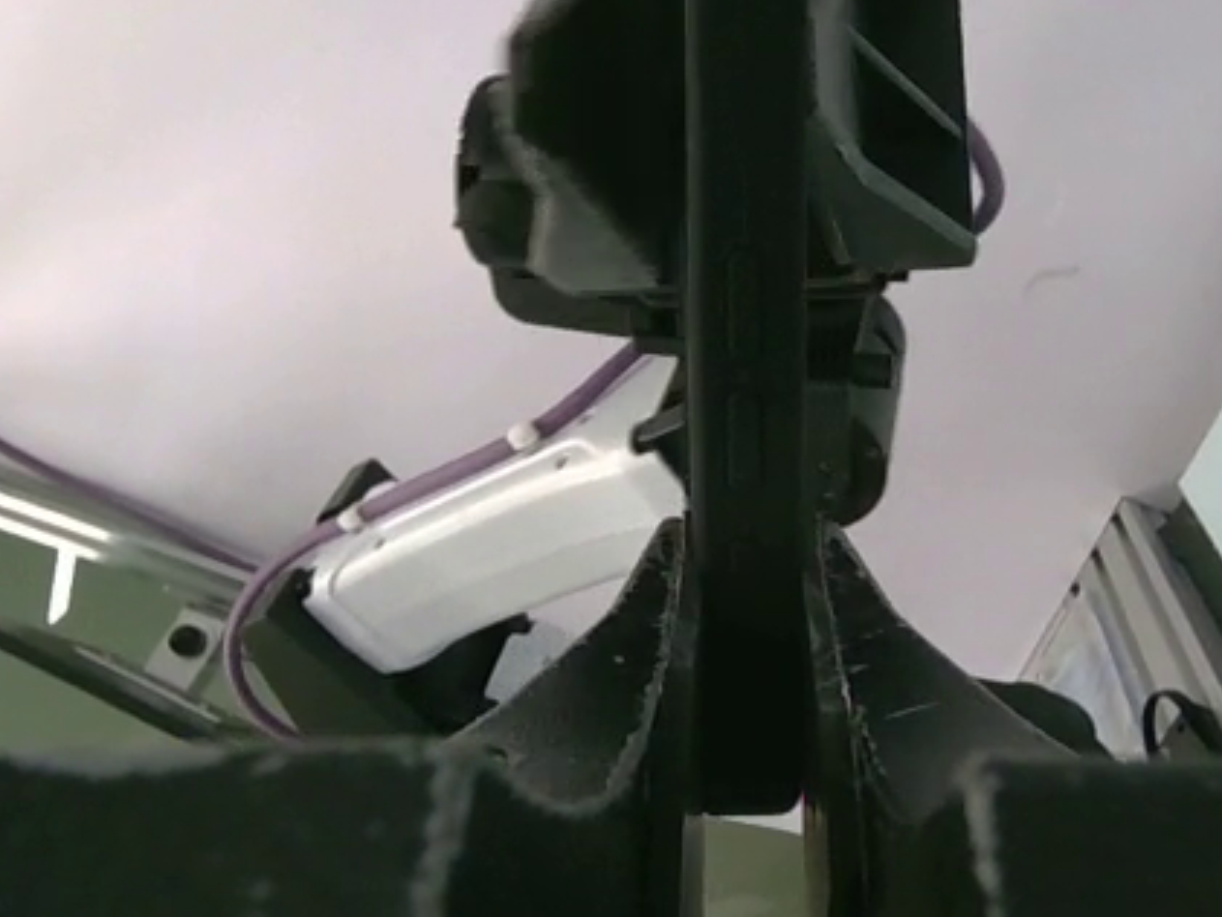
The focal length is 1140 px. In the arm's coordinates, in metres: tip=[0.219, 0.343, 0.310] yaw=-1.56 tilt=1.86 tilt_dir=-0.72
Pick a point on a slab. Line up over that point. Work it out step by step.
Slab: at (750, 146)
Where the gripper would land: right of the picture
Error right in the picture: about 0.043 m, after correcting for the viewing angle (in raw pixels, the point is left of the landing spot)
Error up in the picture: about -0.035 m
Picture right, in the arm's axes = (cos(yaw), sin(yaw)) = (cos(-1.56), sin(-1.56)) = (0.011, -1.000)
Picture up, in the arm's axes = (-sin(yaw), cos(yaw)) = (1.000, 0.011)
Move = error right * picture right + error up * picture up = 0.043 * (0.011, -1.000) + (-0.035) * (1.000, 0.011) = (-0.035, -0.043) m
Goal = tip + move = (0.219, 0.343) + (-0.035, -0.043) = (0.184, 0.300) m
Length of the move = sqrt((-0.035)^2 + (-0.043)^2) = 0.055 m
Lined up before the move (within 0.02 m)? 0.055 >= 0.02, so no
